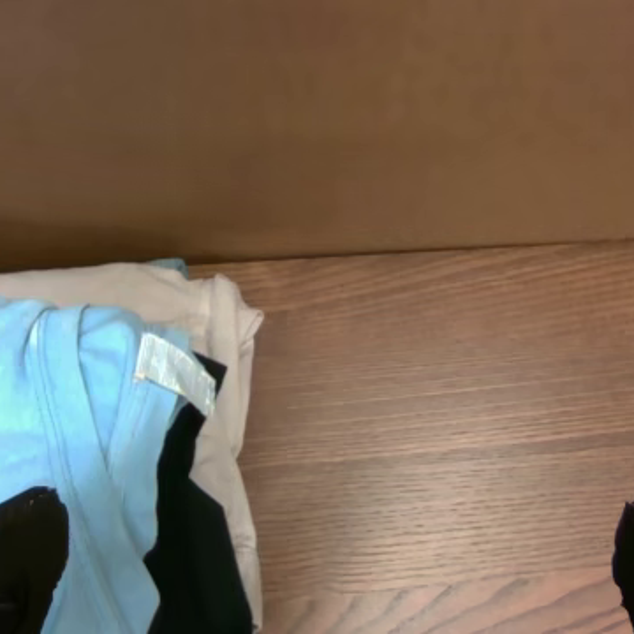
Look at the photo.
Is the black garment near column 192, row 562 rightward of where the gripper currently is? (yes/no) No.
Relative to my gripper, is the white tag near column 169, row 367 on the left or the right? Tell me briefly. Should be left.
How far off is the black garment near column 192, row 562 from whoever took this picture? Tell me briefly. Looks like 28.5 centimeters.
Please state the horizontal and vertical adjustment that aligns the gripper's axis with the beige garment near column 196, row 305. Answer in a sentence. The in-plane displacement from the gripper axis to the beige garment near column 196, row 305 amounts to 10.0 centimeters to the left and 8.9 centimeters down.
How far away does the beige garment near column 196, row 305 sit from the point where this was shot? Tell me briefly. Roughly 38.4 centimeters from the viewpoint.
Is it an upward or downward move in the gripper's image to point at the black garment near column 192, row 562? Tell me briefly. Needs to go down.
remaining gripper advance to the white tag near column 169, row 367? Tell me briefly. 16.8 centimeters from the fingertips.
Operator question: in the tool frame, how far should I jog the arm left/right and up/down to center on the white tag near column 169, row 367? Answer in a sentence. In the tool frame, pointing the fingers straight at the white tag near column 169, row 367 calls for a shift of 8.5 centimeters to the left and 7.1 centimeters down.
